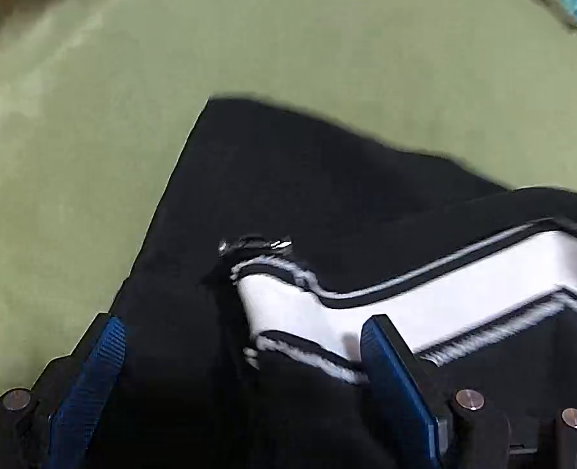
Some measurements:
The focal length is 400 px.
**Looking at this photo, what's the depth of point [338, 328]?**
Its depth is about 13.4 cm.

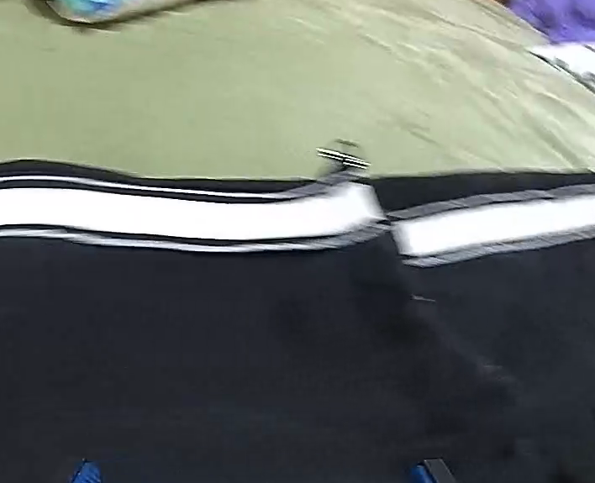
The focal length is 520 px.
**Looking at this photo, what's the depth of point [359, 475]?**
Its depth is about 19.2 cm.

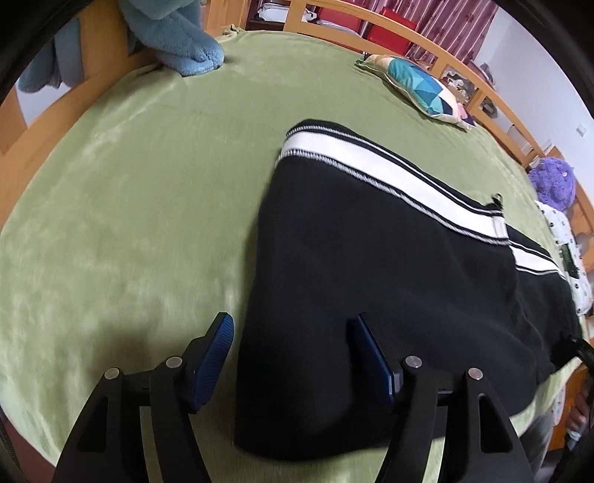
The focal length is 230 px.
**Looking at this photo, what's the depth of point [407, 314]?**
Its depth is about 13.1 cm.

